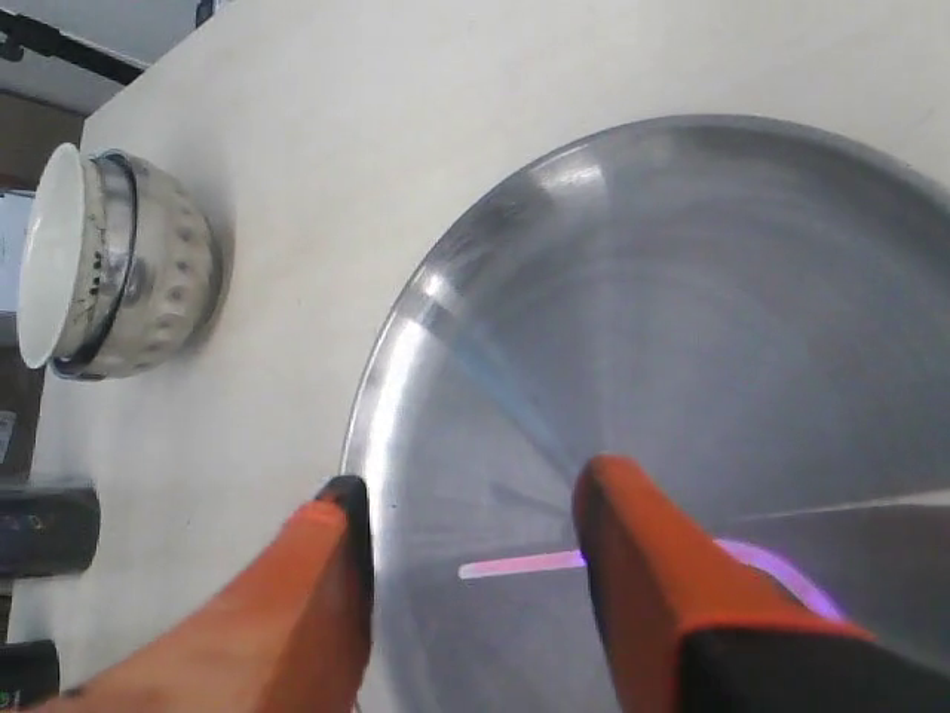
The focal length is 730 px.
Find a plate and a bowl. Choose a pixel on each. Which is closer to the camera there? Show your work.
Plate: pixel (670, 282), depth ≈ 23.4 cm
Bowl: pixel (126, 268), depth ≈ 39.1 cm
Depths: 23.4 < 39.1
Closer: plate
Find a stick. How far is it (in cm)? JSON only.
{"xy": [520, 565], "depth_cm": 25.9}
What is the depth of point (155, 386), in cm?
50.0
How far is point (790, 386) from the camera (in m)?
0.204
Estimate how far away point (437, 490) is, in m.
0.290
